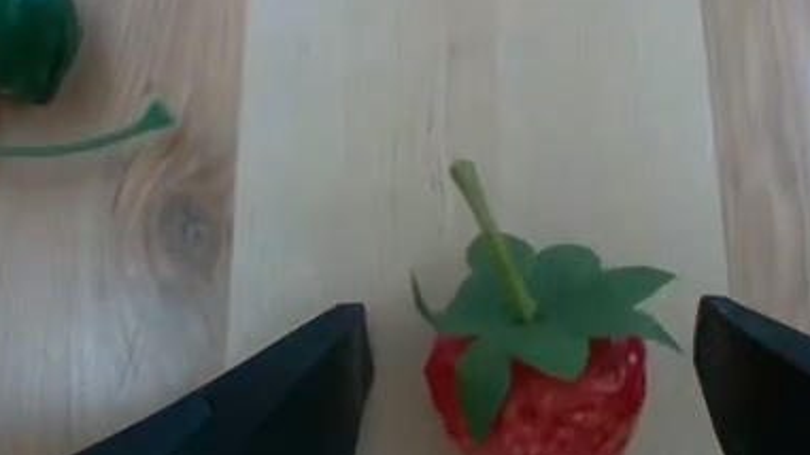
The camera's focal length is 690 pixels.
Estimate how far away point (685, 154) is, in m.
0.130
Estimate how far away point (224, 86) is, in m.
0.114
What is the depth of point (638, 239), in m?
0.124
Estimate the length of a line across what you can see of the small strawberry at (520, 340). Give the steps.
Physical size: about 3.4 cm
Edge pixels: (459, 450), (573, 245)
Apparent size = sqrt((573 - 459)^2 + (450 - 245)^2) = 235 px
